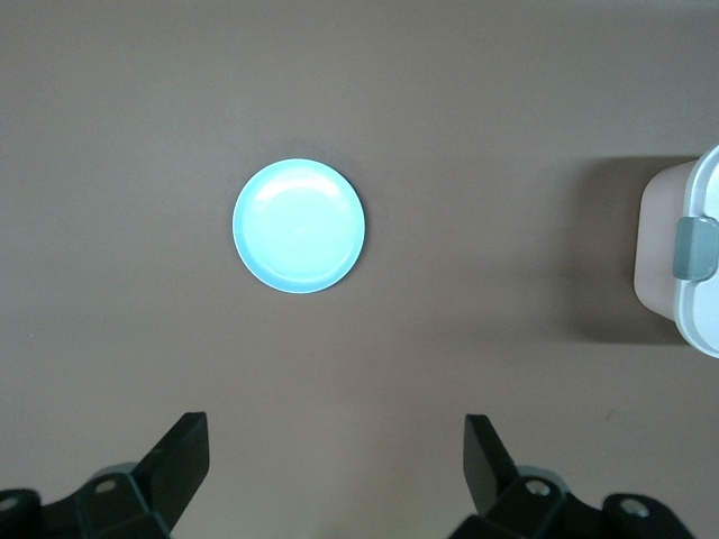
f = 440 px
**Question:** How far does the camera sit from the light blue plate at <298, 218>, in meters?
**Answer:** Estimated at 0.613 m.

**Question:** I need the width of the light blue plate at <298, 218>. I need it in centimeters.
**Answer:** Just about 18.5 cm.

